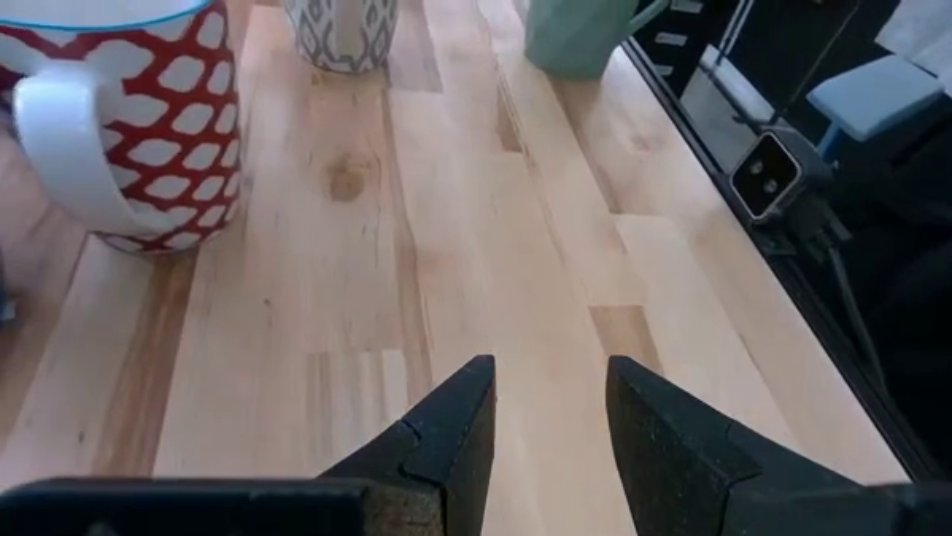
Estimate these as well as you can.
> Would the handle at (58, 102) survive a crop that discards everything to the left of the gripper? Answer in JSON.
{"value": "no"}
> From the camera's view, which way, left or right, would the red-and-white patterned mug need to slide to meet the gripper? Answer in JSON.
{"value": "right"}
> To centre the red-and-white patterned mug, which direction would be productive to pan, right or left? Answer in JSON.
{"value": "left"}
